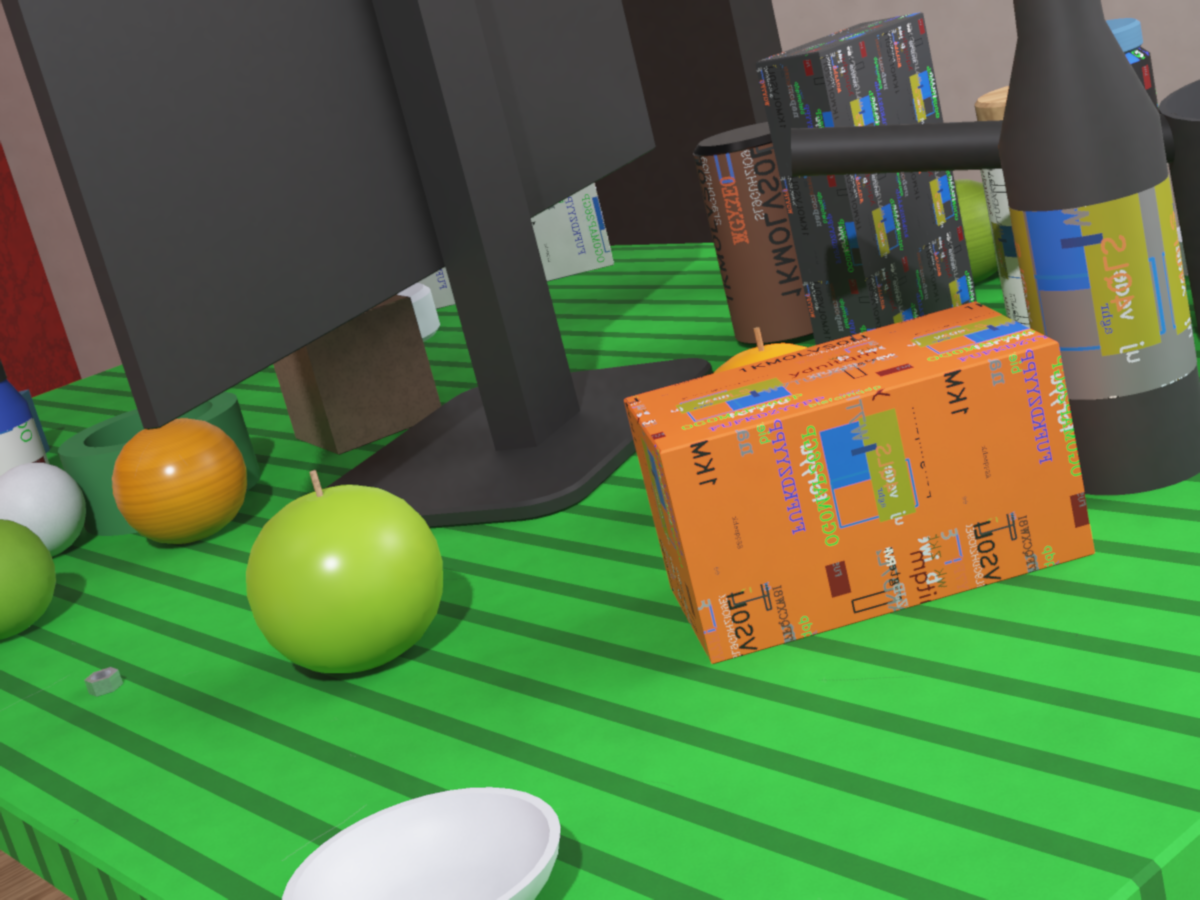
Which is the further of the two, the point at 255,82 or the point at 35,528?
the point at 35,528

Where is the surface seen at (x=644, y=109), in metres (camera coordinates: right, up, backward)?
(0.029, 0.219, -1.124)

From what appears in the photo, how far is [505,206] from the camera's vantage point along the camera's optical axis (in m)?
0.898

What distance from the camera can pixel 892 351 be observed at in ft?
2.117

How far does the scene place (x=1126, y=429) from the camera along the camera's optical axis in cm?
66.8

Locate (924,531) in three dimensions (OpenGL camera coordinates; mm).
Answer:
(115, -29, -618)

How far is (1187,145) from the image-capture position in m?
0.762

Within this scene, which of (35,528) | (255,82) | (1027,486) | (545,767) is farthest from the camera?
(35,528)

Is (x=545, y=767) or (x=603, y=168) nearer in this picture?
(x=545, y=767)

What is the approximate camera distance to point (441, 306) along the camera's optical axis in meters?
1.388

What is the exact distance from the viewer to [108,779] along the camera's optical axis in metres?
0.655

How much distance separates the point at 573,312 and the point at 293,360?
271mm

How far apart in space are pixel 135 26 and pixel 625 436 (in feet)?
1.038

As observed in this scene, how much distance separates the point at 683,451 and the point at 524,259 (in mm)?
336

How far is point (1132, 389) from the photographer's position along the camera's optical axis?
0.662 meters

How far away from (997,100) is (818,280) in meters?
0.134

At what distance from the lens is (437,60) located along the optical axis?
85.2 cm
